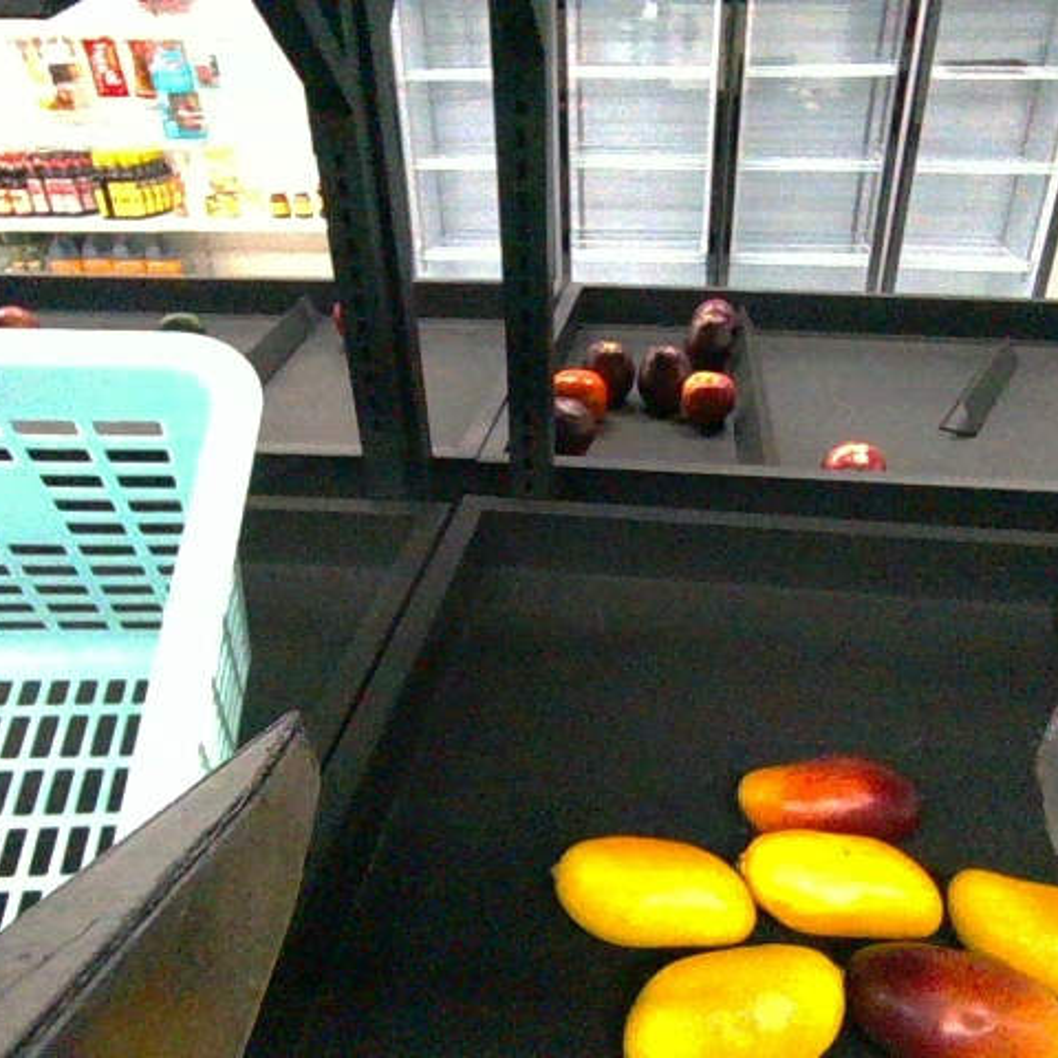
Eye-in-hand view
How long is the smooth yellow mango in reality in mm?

117 mm

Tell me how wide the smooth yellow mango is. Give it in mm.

64 mm

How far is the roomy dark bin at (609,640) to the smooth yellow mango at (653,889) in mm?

298 mm

